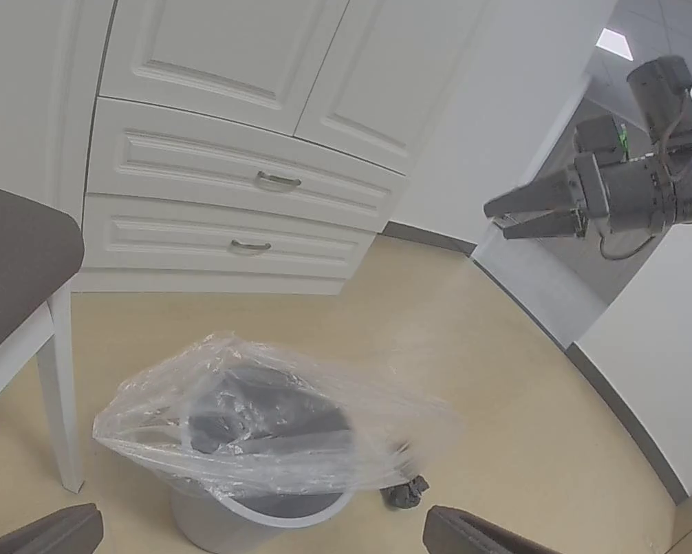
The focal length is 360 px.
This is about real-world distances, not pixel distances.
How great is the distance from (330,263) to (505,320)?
1288 millimetres

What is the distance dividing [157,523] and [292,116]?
2.595 feet

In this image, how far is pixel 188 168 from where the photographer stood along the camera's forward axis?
653mm

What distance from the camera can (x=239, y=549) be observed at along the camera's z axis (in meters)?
0.386

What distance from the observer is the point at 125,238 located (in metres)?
0.669

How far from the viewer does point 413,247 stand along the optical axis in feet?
6.938

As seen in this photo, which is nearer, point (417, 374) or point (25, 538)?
point (25, 538)

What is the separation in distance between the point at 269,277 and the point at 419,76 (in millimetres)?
648

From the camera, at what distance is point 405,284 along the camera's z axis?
1.601m

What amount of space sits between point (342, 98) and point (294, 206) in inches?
10.64

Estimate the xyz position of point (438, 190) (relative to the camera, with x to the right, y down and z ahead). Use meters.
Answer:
(0.517, -0.477, 2.009)

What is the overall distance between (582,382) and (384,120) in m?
1.838

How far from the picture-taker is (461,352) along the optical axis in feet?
4.399

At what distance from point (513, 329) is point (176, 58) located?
1907 millimetres

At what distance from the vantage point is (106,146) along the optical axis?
0.535 metres

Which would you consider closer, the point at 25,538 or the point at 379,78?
the point at 25,538

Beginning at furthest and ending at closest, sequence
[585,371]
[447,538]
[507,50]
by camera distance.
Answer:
[585,371] > [507,50] > [447,538]

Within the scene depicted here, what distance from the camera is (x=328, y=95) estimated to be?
29.11 inches

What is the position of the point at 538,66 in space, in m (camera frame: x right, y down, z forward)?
(1.089, -1.159, 1.791)

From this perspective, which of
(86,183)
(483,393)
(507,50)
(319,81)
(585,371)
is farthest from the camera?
(585,371)

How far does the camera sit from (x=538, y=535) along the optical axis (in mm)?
761

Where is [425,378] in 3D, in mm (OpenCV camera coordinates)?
(251, 302, 1080)

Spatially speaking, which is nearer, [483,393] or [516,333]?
[483,393]
